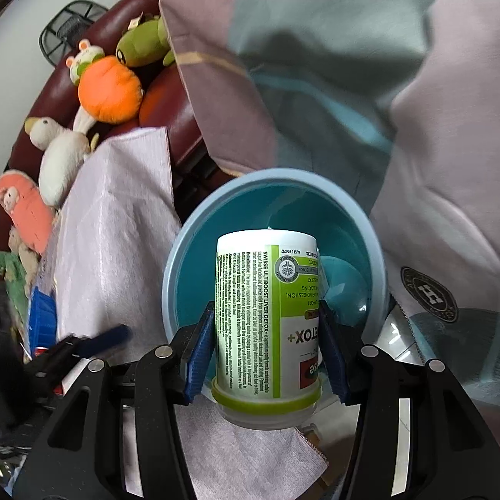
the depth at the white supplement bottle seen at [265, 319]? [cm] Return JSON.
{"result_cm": 8.9}
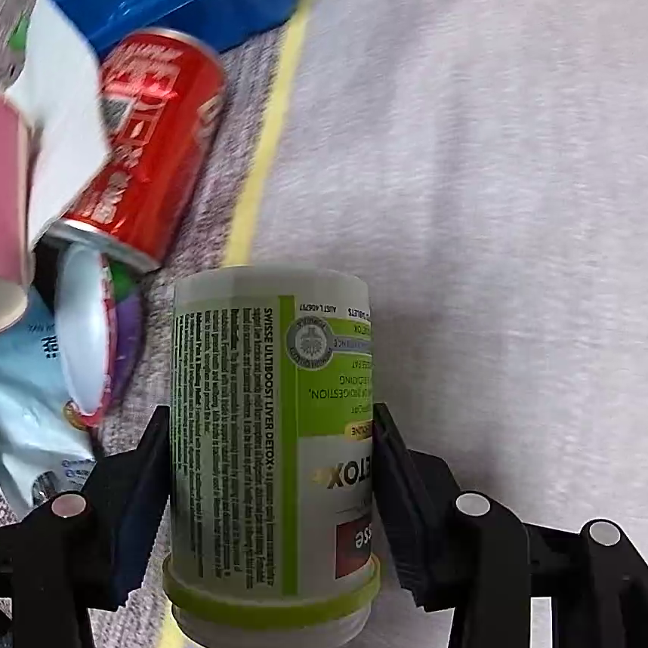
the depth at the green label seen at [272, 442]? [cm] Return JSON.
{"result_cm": 8.9}
